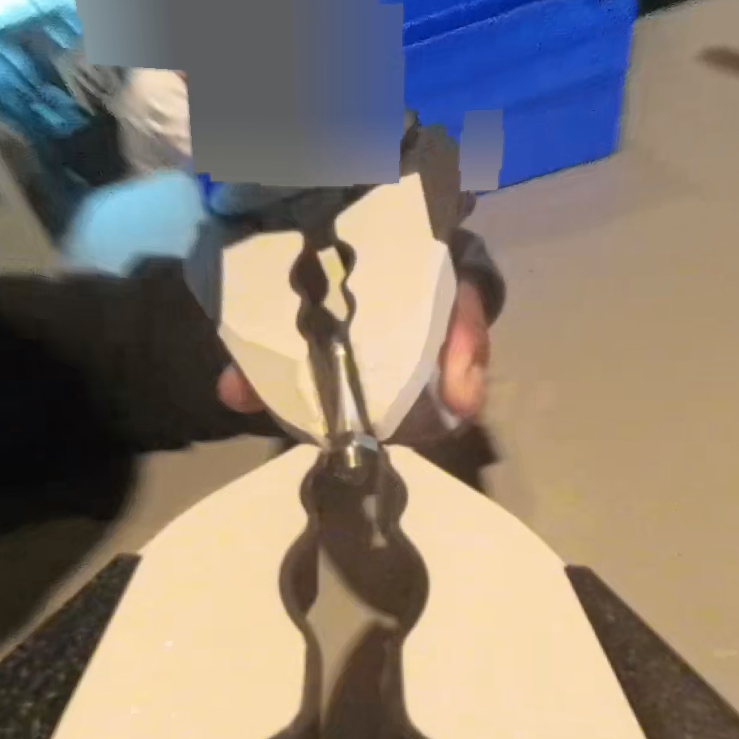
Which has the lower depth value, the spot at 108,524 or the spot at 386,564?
spot at 386,564
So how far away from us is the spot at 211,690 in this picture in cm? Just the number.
6.7
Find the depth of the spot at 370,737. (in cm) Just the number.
18.4
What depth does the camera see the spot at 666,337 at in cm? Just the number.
31.1
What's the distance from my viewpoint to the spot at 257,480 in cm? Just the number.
10.8
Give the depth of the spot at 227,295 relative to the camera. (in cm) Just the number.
19.0
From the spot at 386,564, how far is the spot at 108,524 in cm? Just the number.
14.6
